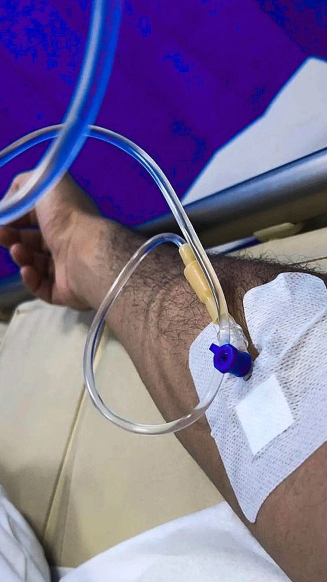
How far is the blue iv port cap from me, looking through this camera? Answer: about 271 mm
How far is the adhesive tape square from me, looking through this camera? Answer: about 267 mm
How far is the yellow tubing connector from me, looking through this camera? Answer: about 296 mm
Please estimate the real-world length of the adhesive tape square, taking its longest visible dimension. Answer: about 26 mm
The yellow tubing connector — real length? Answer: about 30 mm
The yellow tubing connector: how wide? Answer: about 6 mm
